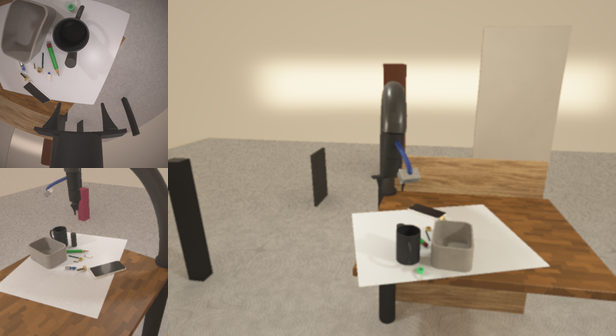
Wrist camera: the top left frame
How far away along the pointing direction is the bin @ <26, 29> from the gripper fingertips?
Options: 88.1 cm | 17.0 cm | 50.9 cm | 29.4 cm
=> 17.0 cm
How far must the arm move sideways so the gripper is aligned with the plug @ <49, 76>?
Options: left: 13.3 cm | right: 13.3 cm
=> left: 13.3 cm
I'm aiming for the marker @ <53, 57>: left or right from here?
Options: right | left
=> left
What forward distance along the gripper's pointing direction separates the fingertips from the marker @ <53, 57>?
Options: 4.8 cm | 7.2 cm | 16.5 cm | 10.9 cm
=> 16.5 cm
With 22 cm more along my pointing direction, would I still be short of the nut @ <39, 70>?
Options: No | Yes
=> No
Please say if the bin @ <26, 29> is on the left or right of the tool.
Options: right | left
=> left
